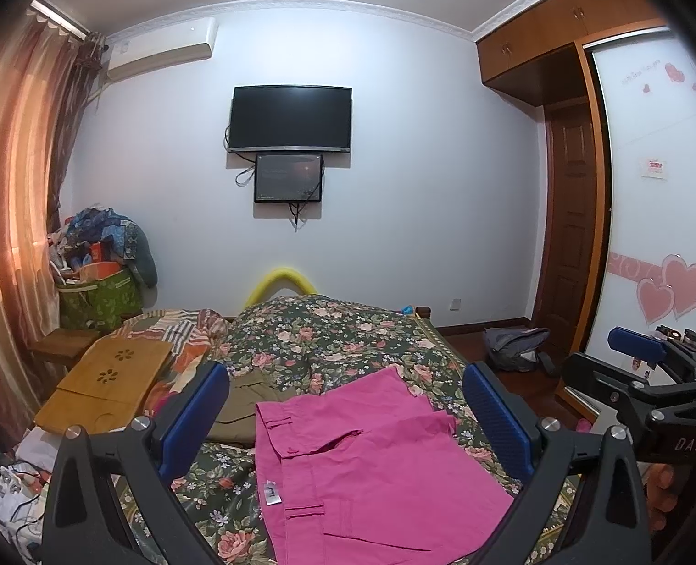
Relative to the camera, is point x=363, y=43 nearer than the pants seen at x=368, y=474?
no

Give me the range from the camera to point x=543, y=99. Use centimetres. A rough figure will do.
156 cm

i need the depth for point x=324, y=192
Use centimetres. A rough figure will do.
167 cm

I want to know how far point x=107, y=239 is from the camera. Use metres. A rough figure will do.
1.19 m

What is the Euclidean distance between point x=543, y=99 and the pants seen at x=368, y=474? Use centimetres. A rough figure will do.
274 cm

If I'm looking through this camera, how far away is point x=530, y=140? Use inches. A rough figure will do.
73 in

